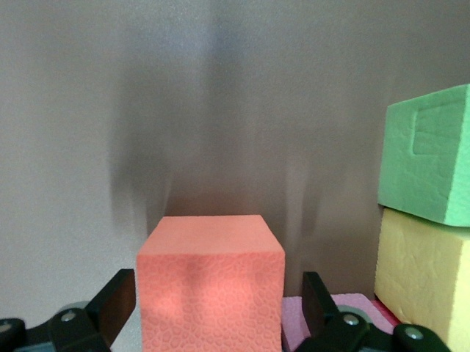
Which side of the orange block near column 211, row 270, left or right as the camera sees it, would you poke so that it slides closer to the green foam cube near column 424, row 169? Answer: left
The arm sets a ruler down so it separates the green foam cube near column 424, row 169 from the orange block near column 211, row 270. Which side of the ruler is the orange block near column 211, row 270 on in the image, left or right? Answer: left
